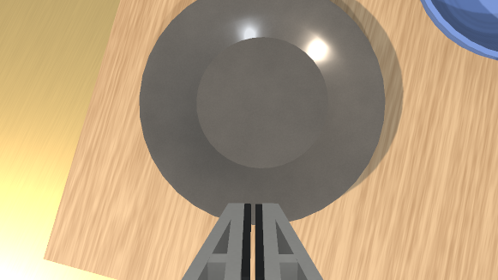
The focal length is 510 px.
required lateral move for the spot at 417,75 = Right.
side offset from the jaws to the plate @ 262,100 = Right: 0.005 metres.
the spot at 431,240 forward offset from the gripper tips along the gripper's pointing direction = 0.150 metres.
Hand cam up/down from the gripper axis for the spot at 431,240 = Down.
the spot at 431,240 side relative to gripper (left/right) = Right.
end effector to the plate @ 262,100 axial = 0.187 metres.
